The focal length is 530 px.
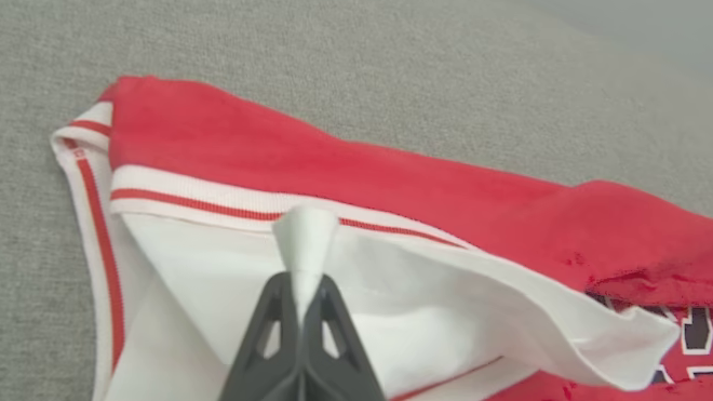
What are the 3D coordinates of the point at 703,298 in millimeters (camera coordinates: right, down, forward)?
(166, 47, 260)

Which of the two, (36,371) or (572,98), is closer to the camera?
(36,371)

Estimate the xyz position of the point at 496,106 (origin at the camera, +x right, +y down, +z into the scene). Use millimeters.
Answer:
(79, -53, 316)

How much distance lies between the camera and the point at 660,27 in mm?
877

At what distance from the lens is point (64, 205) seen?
165mm

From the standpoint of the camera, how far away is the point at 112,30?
0.221 m

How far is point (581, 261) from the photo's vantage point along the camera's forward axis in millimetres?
237

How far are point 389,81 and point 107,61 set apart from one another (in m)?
0.138

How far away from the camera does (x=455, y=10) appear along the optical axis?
0.381 m

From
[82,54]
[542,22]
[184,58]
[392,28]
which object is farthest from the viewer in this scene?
[542,22]

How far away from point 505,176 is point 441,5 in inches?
6.59

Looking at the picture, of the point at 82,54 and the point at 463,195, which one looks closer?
the point at 82,54

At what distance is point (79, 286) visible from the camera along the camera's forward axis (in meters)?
0.152

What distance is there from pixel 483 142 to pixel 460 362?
0.471 feet

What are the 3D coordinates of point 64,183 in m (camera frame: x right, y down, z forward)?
(-0.097, -0.006, 0.170)

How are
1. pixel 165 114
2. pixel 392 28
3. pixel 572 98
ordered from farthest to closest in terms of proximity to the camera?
pixel 572 98 > pixel 392 28 > pixel 165 114

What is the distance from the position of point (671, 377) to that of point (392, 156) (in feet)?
0.523

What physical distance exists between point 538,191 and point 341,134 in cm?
9.9

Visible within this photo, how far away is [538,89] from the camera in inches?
14.01

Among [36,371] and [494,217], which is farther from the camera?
[494,217]

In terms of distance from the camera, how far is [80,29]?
214 millimetres

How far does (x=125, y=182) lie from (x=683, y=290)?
0.818ft

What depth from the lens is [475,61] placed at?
34.2 cm
